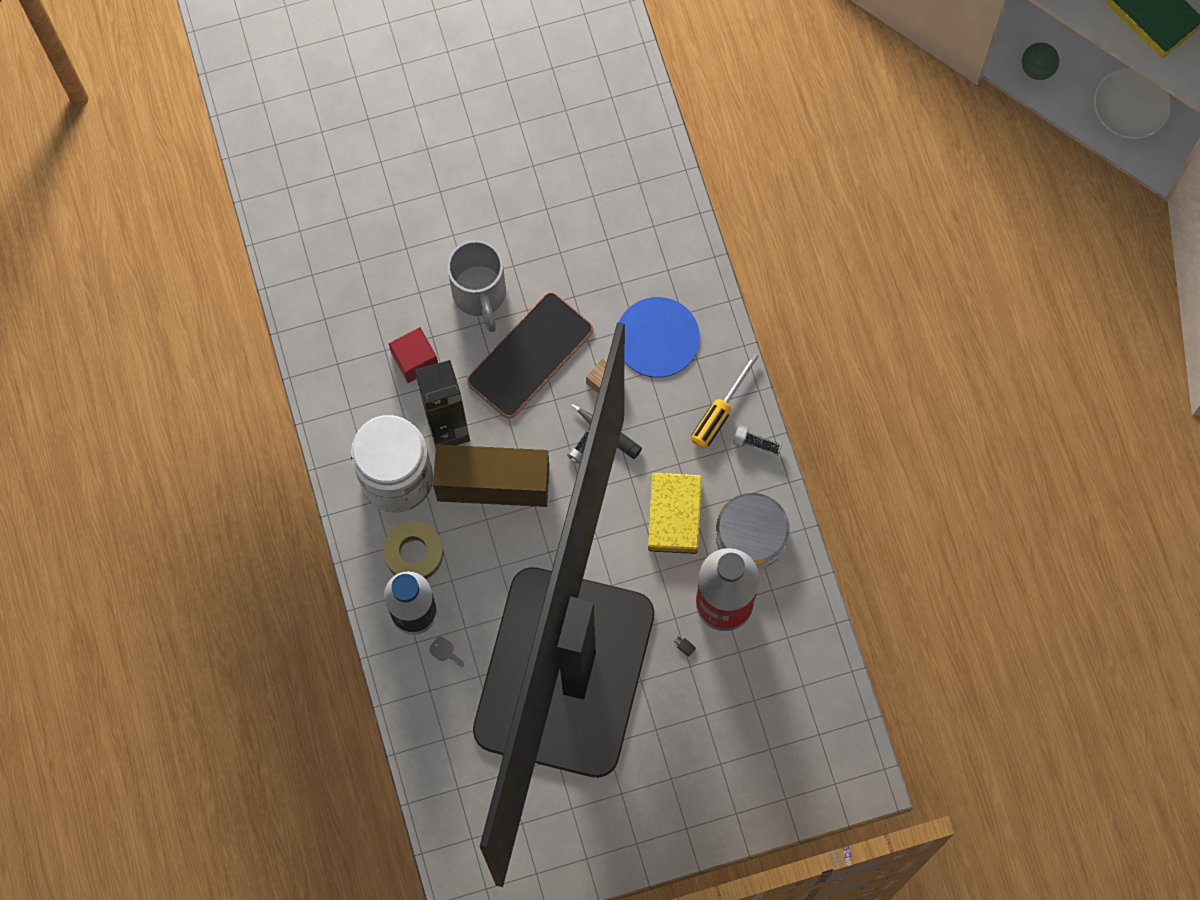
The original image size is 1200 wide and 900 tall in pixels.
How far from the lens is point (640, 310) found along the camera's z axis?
3.011m

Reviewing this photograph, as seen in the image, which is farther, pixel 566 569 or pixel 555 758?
pixel 555 758

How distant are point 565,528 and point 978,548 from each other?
132.7 centimetres

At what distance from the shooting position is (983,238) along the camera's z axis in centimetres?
377.5

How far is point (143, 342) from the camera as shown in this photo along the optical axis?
3739 mm

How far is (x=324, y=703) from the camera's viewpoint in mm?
3587

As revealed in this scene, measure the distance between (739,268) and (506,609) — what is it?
102.2cm

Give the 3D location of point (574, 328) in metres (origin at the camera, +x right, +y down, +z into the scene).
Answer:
(-0.030, -0.144, 3.001)

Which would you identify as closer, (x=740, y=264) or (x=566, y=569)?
(x=566, y=569)

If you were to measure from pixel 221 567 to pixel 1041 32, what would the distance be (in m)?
1.478

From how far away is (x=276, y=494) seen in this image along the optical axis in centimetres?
367.3

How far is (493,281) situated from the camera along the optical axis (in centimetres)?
302.2

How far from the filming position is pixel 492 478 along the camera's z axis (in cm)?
288.4

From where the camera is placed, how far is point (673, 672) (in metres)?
2.893

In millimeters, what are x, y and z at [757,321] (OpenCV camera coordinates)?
(233, -190, 3741)

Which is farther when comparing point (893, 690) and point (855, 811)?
point (893, 690)

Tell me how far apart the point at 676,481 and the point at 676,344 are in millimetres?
176

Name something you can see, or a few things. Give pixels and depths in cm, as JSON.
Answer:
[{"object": "key", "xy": [444, 650], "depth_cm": 289.9}, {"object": "bolt", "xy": [754, 440], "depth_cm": 295.0}]
